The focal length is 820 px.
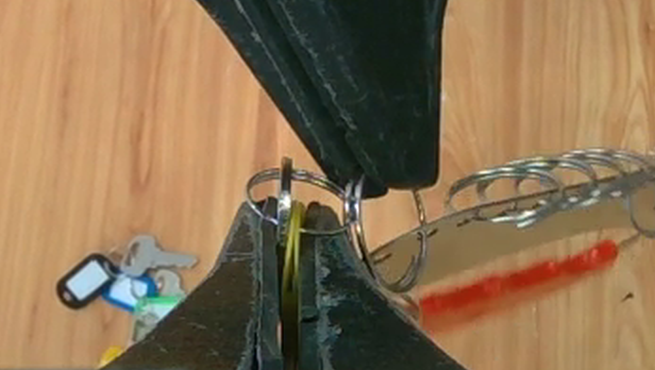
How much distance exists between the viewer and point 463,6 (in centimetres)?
39.3

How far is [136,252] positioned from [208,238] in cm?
5.1

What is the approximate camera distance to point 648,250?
32.6 cm

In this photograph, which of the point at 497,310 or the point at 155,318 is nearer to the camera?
the point at 497,310

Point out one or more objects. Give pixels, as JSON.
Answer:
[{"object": "fanned keys", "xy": [635, 182]}, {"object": "red keyring", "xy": [520, 282]}]

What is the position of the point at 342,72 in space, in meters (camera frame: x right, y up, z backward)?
(0.002, 0.017, -0.121)

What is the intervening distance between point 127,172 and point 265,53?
0.390 meters

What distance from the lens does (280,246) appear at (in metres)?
0.123

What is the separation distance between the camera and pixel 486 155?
0.372 meters

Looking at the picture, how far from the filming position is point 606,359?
32.6 centimetres

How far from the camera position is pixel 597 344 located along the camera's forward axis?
32.9cm

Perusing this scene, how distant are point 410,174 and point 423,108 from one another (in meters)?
0.011

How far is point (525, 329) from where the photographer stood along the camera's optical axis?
34.6cm

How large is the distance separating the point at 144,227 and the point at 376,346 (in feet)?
1.340

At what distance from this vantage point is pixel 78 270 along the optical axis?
0.484m

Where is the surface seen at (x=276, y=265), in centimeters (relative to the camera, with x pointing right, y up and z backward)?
(-0.7, -1.1, -11.5)
